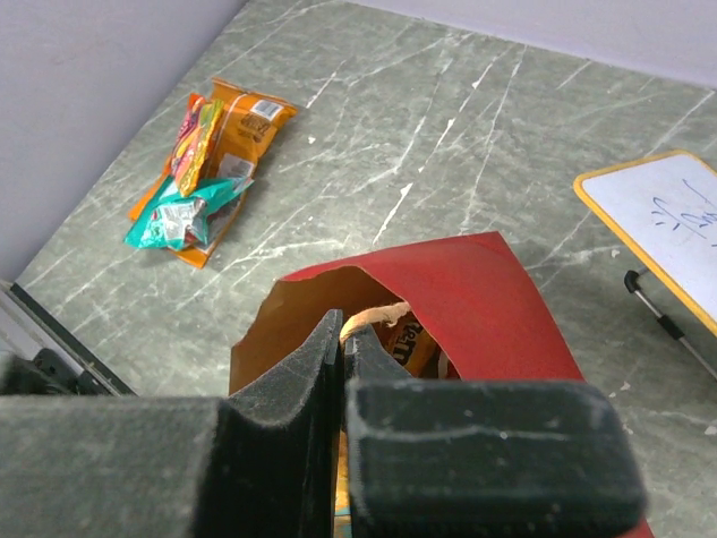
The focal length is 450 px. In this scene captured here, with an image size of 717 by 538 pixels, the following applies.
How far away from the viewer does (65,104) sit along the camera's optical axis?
0.705 meters

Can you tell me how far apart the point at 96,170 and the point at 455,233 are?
2.117 ft

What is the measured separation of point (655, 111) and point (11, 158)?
2.989ft

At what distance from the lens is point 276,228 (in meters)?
0.629

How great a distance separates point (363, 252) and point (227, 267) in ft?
0.645

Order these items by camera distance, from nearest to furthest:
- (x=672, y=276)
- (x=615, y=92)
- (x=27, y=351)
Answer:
1. (x=672, y=276)
2. (x=615, y=92)
3. (x=27, y=351)

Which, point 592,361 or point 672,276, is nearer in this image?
point 672,276

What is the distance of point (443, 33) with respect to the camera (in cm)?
68.5

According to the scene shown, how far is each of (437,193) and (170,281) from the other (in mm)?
398

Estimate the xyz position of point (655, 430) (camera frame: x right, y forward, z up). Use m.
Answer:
(0.288, 0.424, -0.157)

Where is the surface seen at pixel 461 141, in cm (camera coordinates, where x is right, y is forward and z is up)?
(14.0, 60.2, 17.4)

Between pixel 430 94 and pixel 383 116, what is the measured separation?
0.076m

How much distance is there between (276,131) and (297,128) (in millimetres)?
37

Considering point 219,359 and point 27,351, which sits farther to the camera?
point 27,351

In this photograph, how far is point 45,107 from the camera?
685 millimetres

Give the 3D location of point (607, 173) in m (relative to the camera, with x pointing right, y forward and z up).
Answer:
(0.236, 0.414, 0.090)

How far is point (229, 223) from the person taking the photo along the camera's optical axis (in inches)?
25.66

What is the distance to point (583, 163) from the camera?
1.787 ft

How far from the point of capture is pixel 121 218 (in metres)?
0.719

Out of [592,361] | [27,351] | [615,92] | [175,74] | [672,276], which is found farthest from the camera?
[175,74]

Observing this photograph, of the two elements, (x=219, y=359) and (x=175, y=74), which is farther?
(x=175, y=74)

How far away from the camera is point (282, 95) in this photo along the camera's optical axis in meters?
0.724

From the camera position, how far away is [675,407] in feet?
1.398
